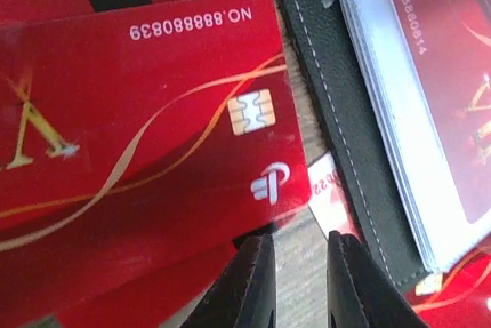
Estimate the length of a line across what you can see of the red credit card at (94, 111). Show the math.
Actual size ~ 5.4 cm
Edges: (80, 17), (122, 283)
Apparent size = sqrt((122 - 80)**2 + (283 - 17)**2) = 269 px
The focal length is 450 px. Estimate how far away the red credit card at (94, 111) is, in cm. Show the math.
Distance from the camera = focal length * actual size / apparent size = 450 * 5.4 / 269 = 9.0 cm
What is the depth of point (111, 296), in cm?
9.1
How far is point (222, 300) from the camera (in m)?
0.065
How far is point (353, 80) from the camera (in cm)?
11.4
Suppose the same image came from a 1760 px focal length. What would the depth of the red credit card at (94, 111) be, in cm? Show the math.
Distance from the camera = focal length * actual size / apparent size = 1760 * 5.4 / 269 = 35.3 cm
